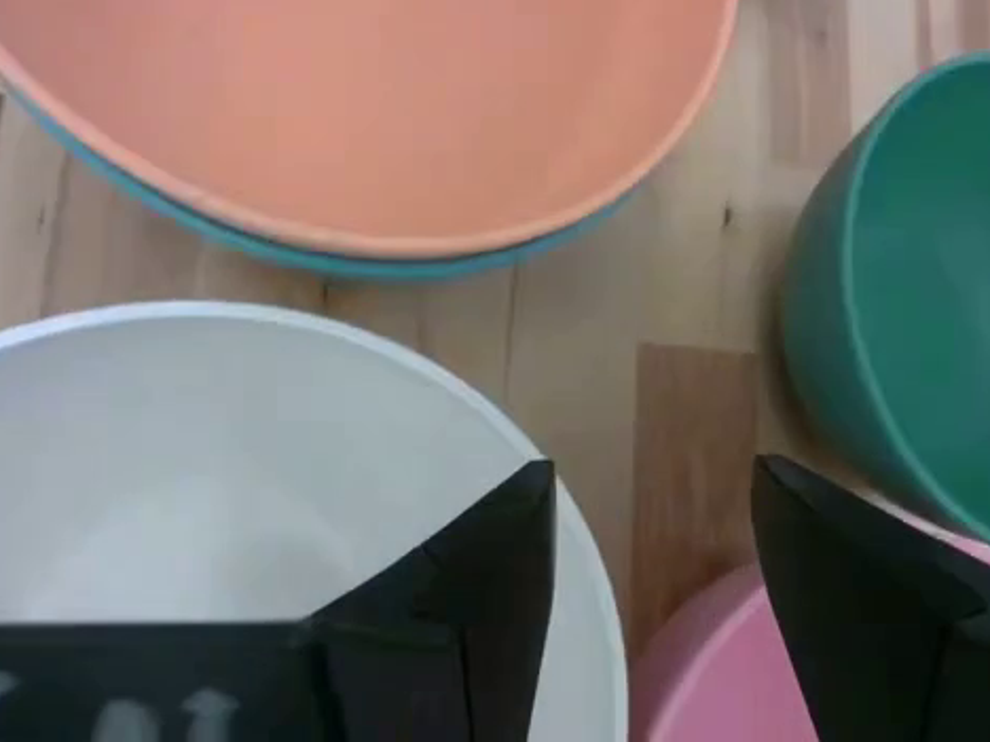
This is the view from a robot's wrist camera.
Suppose the arm on whichever side of the frame is closer handles the white bowl at (180,508). Is that the left-side arm?

yes

Which direction of camera yaw, right or left, would bring the white bowl at (180,508) closer to the middle of the image?

left

